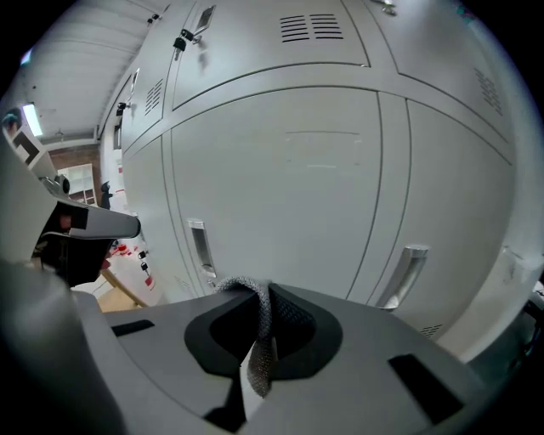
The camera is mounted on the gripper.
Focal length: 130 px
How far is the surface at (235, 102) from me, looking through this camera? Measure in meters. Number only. 0.106
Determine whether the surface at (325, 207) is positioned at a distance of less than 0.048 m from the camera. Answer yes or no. no
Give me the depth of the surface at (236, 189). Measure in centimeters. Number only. 13.8
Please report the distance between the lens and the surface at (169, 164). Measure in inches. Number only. 6.3
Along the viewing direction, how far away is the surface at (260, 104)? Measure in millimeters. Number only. 101
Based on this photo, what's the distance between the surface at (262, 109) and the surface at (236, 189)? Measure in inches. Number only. 3.5
